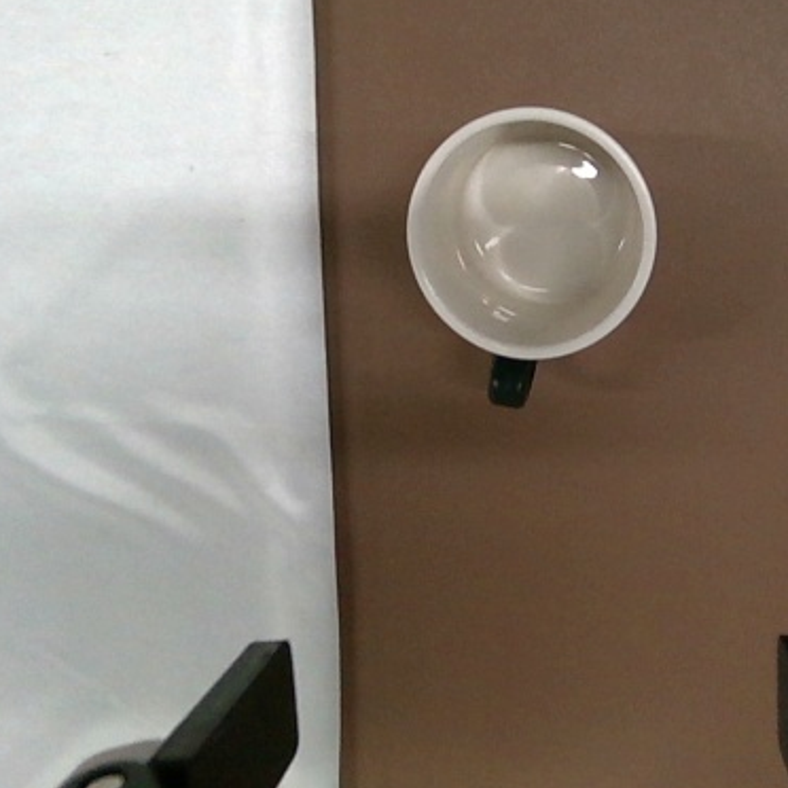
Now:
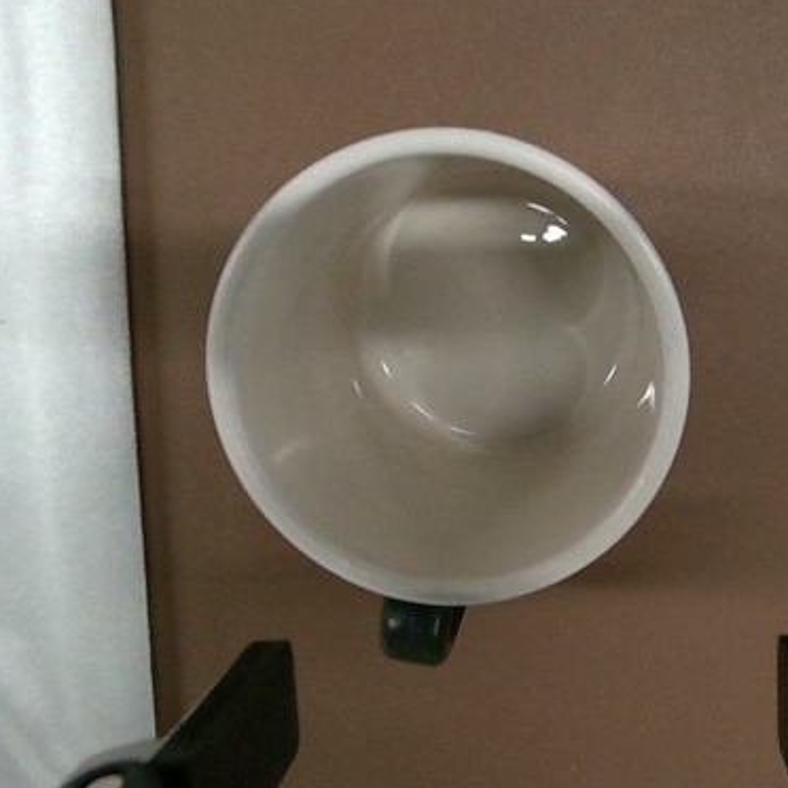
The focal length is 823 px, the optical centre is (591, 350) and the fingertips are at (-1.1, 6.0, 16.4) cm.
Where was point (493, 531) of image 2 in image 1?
[548, 332]
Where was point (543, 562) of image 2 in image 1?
[576, 337]
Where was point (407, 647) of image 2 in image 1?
[500, 395]
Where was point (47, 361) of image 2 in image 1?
[272, 247]
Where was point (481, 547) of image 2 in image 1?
[543, 336]
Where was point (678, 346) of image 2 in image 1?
[651, 232]
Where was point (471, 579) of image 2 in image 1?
[538, 347]
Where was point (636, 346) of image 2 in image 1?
[632, 233]
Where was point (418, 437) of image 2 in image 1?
[500, 291]
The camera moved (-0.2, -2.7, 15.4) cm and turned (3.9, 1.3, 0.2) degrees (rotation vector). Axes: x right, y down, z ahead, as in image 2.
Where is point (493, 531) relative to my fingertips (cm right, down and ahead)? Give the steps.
In image 1: (548, 332)
Lens distortion: small
Without the rotation = (548, 332) rotated by (-3.9, -1.3, -0.2) degrees = (529, 388)
Shift in y = 388 - 531 = -143 px
Pixels from centre = 388 - 350 = 38 px
Depth = (focal length × move down - pixels from centre × move ahead) / shift = (823 × (-2.7) - 38 × 15.4) / (-143) = (-2222.1 - 585.2) / (-143) = -2807.3 / (-143) = 19.6 cm
Right of the camera = (x - centre x) × depth / focal length = (493 - 591) × 19.6 / 823 = -2.3 cm
Down from the camera = (y - centre y) × depth / focal length = (531 - 350) × 19.6 / 823 = 4.3 cm
From the fingertips = (right, down, depth) - fingertips = (-2.3, 4.3, 19.6) - (-1.1, 6.0, 16.4) = (-1.2, -1.7, 3.2) cm
Would closing now pinch that exact spot? no
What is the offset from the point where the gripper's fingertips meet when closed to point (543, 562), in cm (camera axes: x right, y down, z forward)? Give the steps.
In image 1: (576, 337)
Lens distortion: small
Without the rotation = (576, 337) rotated by (-3.9, -1.3, -0.2) degrees = (557, 393)
Shift in y = 393 - 562 = -169 px
Pixels from centre = 393 - 350 = 43 px
Depth = (focal length × move down - pixels from centre × move ahead) / shift = (823 × (-2.7) - 43 × 15.4) / (-169) = (-2222.1 - 662.2) / (-169) = -2884.3 / (-169) = 17.1 cm
Right of the camera = (x - centre x) × depth / focal length = (543 - 591) × 17.1 / 823 = -1.0 cm
Down from the camera = (y - centre y) × depth / focal length = (562 - 350) × 17.1 / 823 = 4.4 cm
From the fingertips = (right, down, depth) - fingertips = (-1.0, 4.4, 17.1) - (-1.1, 6.0, 16.4) = (0.1, -1.6, 0.7) cm
Would closing now pinch that exact spot? maybe
